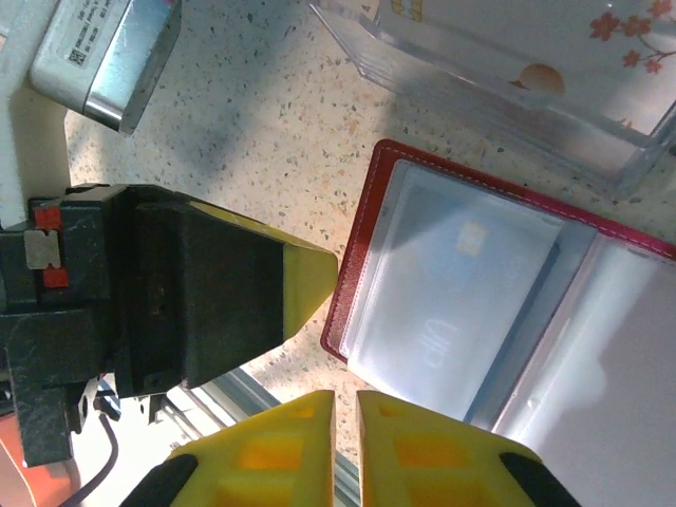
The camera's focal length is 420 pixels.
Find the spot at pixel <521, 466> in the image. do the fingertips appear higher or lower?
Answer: The fingertips are higher in the image.
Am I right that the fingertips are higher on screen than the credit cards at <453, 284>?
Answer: No.
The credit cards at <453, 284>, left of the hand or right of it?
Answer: My answer: right.
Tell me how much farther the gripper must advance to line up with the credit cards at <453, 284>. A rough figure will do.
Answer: Close to 6 centimeters.
